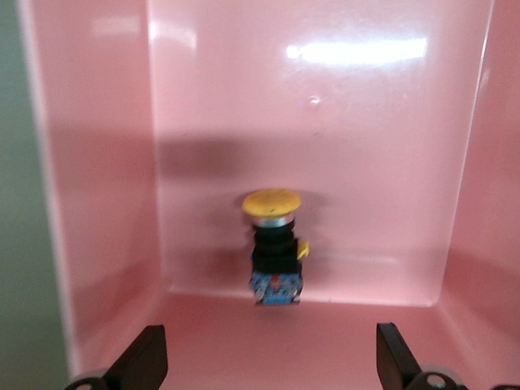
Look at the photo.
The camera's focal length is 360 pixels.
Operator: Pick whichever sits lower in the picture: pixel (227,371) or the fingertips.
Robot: pixel (227,371)
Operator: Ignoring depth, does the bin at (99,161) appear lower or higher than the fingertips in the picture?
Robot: higher
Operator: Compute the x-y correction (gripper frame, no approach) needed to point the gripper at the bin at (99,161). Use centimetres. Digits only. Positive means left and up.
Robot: [9.5, 7.7]
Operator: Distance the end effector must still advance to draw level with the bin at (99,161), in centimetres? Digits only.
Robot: 3.9
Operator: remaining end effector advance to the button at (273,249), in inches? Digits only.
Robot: 3.3
